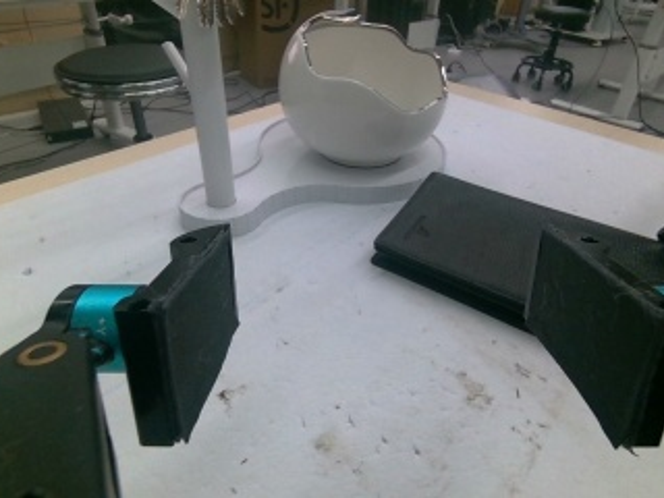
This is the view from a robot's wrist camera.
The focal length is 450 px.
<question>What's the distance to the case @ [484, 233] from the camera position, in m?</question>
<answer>Roughly 0.290 meters.</answer>
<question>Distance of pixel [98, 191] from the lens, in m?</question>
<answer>0.350 meters from the camera.</answer>
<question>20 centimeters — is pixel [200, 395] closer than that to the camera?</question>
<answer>yes</answer>
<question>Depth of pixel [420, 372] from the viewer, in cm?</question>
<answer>It's 22.1 centimeters away.</answer>
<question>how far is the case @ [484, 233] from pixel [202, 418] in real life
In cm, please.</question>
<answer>Around 20.0 centimeters, point to point.</answer>
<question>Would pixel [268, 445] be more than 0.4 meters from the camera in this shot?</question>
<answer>no</answer>
